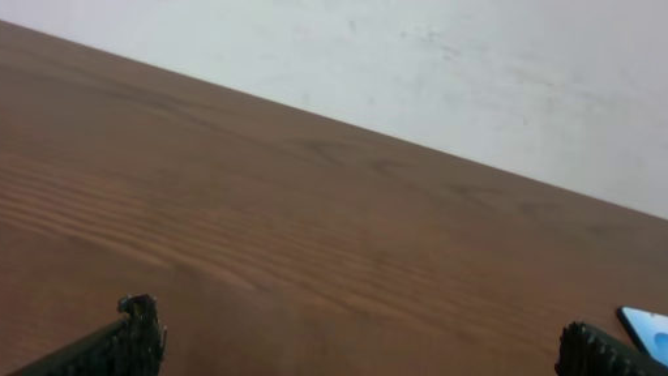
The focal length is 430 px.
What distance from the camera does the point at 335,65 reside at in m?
0.58

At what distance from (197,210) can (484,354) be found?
264 mm

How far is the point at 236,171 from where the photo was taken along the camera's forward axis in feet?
1.43

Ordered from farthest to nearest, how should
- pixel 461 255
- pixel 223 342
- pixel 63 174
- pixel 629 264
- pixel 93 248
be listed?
pixel 629 264, pixel 461 255, pixel 63 174, pixel 93 248, pixel 223 342

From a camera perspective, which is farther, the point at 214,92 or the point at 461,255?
the point at 214,92

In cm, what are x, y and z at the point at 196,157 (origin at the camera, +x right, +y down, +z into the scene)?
(-13.9, -3.1, 44.0)

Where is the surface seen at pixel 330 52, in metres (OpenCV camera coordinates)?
(-0.003, -0.180, 0.569)

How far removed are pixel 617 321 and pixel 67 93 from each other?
62.1cm

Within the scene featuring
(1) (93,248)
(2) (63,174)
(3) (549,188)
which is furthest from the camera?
(3) (549,188)

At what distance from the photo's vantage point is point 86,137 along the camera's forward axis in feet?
1.37

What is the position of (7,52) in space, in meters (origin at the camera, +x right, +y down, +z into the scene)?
(-0.381, -0.158, 0.517)

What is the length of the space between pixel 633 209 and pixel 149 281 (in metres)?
0.70

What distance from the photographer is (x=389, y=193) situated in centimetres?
48.3

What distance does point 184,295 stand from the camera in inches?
11.60

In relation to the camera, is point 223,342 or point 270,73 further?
point 270,73

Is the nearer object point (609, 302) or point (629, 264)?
point (609, 302)

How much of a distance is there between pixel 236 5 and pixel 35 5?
26.6 centimetres

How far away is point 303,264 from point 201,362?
0.12 meters

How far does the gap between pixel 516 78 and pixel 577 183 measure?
0.20 metres

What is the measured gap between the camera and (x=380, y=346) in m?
0.30

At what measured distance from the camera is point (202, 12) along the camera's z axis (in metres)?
0.56

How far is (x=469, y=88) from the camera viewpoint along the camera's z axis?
0.57m

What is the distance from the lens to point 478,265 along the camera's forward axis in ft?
1.35
